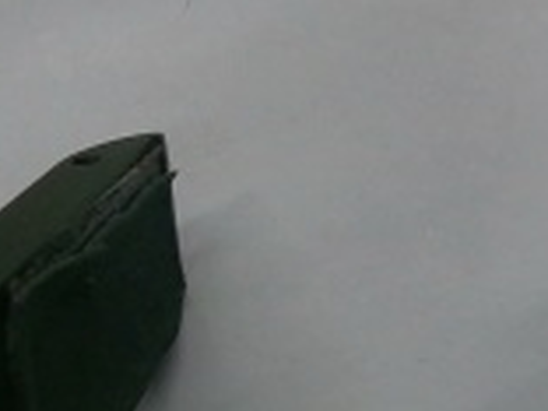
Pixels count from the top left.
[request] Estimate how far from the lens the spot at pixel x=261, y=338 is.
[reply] 4.1 inches
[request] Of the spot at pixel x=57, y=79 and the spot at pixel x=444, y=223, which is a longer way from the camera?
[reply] the spot at pixel x=57, y=79
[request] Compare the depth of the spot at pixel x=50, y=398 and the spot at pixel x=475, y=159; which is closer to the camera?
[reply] the spot at pixel x=50, y=398
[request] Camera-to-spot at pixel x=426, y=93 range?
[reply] 4.5 inches
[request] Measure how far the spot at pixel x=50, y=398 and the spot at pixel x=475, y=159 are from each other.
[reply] 2.6 inches
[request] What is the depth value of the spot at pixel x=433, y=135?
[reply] 4.4 inches
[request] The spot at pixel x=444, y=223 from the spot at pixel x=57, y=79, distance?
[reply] 2.5 inches
